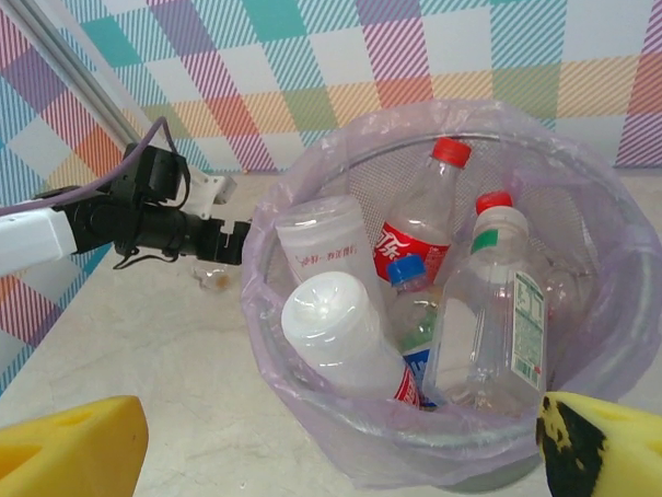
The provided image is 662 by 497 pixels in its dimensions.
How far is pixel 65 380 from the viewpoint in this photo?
0.707 meters

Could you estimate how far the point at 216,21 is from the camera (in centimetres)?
68.6

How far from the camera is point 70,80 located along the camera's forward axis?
2.805 ft

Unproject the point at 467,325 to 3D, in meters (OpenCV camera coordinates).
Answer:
(0.088, 0.050, 0.275)

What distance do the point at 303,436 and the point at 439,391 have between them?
32.3 cm

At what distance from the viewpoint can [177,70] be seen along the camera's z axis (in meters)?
0.792

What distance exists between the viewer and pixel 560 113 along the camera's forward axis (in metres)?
0.621

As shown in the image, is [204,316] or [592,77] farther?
[204,316]

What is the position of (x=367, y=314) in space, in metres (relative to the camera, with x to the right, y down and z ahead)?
(0.021, 0.038, 0.243)

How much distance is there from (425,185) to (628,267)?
0.171 metres

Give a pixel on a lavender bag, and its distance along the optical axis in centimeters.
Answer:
(634, 275), 24.1 centimeters

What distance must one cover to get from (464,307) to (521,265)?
0.049 m

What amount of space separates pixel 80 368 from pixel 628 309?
0.775 m

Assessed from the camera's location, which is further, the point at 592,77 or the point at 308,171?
the point at 592,77

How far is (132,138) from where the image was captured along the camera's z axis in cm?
97.0

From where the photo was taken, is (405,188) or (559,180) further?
(405,188)

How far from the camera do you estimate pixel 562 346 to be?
0.291 m

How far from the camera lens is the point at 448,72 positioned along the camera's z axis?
24.80 inches
